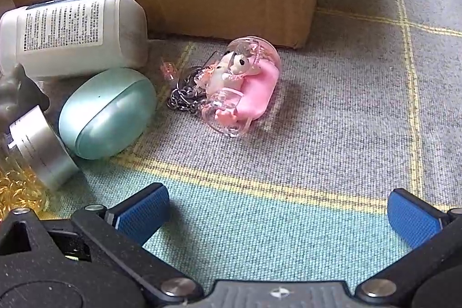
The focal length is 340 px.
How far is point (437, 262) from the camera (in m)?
0.065
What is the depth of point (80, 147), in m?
0.149
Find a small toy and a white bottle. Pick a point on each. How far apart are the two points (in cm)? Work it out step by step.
Small toy: at (231, 90), depth ≈ 16.5 cm
White bottle: at (84, 35), depth ≈ 15.0 cm
Difference in the image plane ≈ 8.2 cm
Depth difference = 16.5 − 15.0 = 1.5 cm
Distance = √(difference in the image plane² + depth difference²) = √(8.2² + 1.5²) = 8.3 cm
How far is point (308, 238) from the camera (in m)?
0.141
